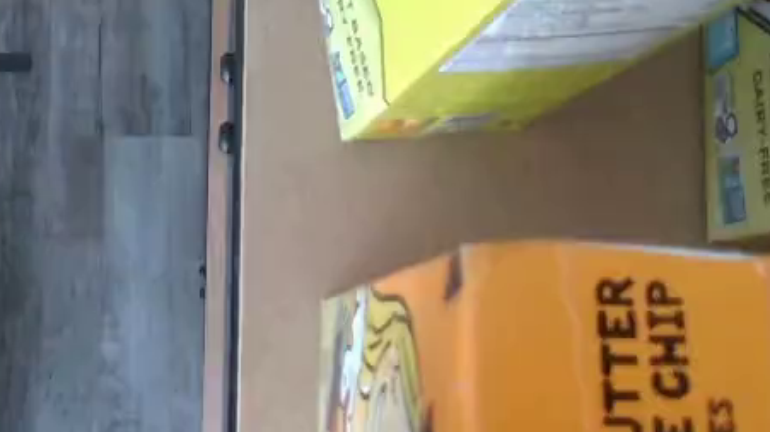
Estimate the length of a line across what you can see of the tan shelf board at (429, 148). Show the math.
Real span ≈ 12.5 cm
Edges: (244, 146), (701, 152)
Apparent span = √((701 − 244)² + (152 − 146)²) = 457 px
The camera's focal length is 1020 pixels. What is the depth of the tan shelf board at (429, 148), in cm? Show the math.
Depth = focal length × real span ÷ apparent span = 1020 × 12.5 ÷ 457 = 27.9 cm
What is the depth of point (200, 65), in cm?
101.7
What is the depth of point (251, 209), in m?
0.267
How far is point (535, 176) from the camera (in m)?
0.276
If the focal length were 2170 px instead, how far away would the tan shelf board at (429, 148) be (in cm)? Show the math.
Depth = focal length × real span ÷ apparent span = 2170 × 12.5 ÷ 457 = 59.4 cm
